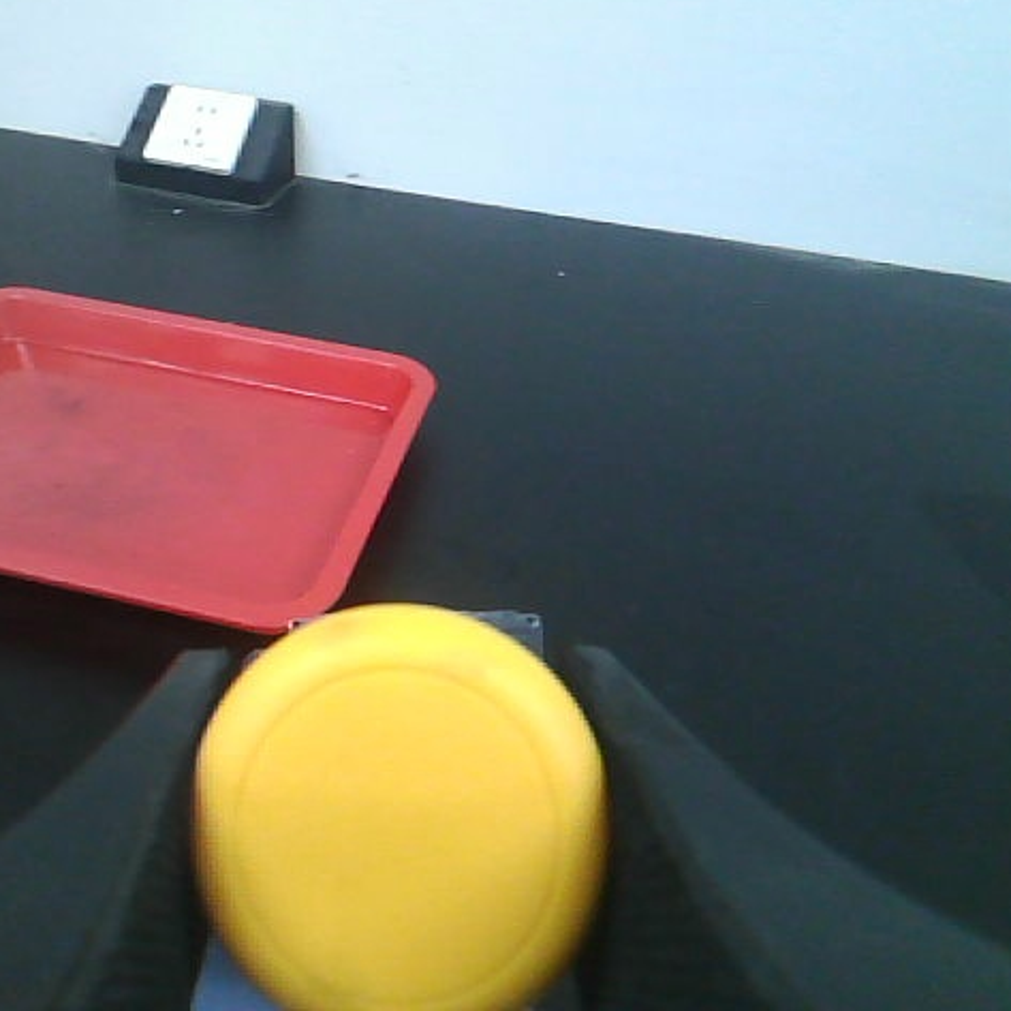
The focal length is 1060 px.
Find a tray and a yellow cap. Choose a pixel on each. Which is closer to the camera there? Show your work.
Tray: at (163, 460), depth ≈ 62.8 cm
Yellow cap: at (400, 830), depth ≈ 8.6 cm
Comparison: 8.6 < 62.8
Closer: yellow cap
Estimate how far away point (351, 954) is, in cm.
6.4
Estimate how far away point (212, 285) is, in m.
0.826
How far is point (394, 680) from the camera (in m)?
0.094
